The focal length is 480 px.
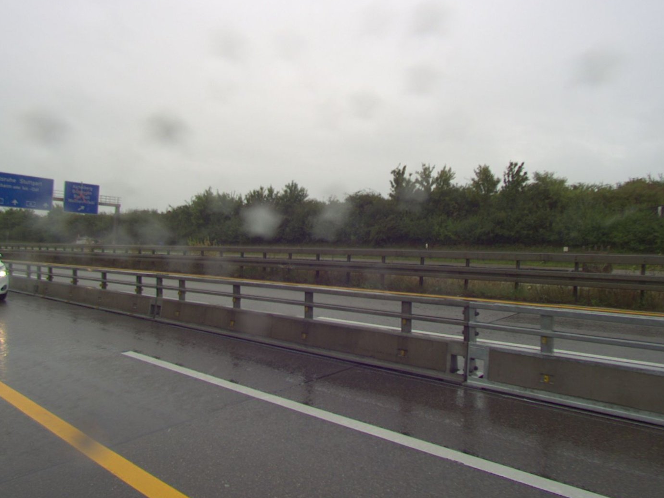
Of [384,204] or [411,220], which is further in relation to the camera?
[384,204]

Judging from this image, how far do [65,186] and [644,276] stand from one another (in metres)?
70.6

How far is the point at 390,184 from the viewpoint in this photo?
4494cm

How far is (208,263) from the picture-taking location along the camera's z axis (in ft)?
64.9

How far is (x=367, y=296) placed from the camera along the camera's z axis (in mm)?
12605

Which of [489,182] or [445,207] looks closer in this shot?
[489,182]

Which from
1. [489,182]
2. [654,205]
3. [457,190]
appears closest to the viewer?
[654,205]

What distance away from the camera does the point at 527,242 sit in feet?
120

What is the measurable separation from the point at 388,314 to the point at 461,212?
3328 centimetres

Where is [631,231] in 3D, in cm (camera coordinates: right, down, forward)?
(1940, -112, 3216)

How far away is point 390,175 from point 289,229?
40.5 ft

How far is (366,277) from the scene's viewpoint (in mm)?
15830

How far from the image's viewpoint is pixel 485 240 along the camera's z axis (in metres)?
37.5

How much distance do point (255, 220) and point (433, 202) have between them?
2190cm

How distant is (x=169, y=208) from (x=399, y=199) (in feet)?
124

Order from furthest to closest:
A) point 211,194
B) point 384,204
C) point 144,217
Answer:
point 144,217
point 211,194
point 384,204

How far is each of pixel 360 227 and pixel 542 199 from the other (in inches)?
617

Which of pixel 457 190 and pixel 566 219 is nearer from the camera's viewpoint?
pixel 566 219

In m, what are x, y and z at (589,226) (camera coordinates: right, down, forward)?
(17.64, -1.52, 33.85)

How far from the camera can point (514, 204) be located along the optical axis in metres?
39.0

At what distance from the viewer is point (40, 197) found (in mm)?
62599

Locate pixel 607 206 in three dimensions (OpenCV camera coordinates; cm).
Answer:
(2007, -299, 3599)

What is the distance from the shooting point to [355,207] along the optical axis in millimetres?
48224
